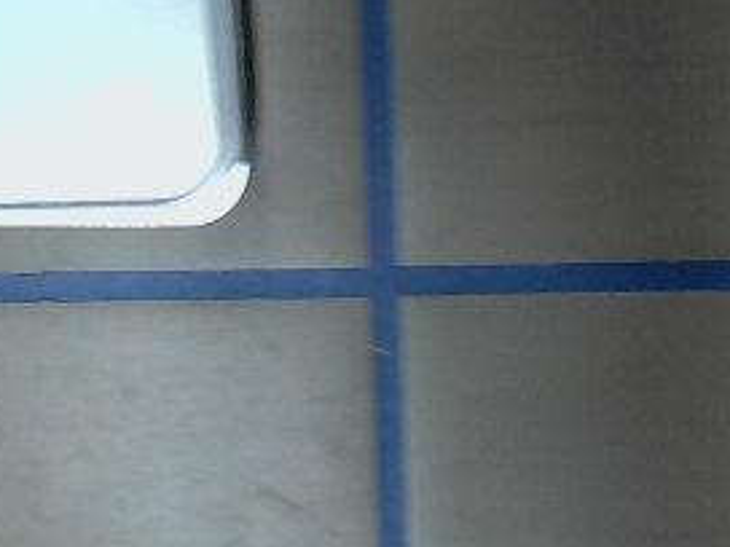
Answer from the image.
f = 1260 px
Question: Can you measure the point at <497, 454> to the point at <326, 14>, in centimetres? Digits only.
Answer: 15.8

Question: How far away from the viewer does the point at <250, 376> sit, in centimetres? Digits only.
Answer: 42.0

Question: Calculate the distance from the point at <267, 253> to the point at <250, 376>. Measure in centimetres. Digits only.
Answer: 4.3

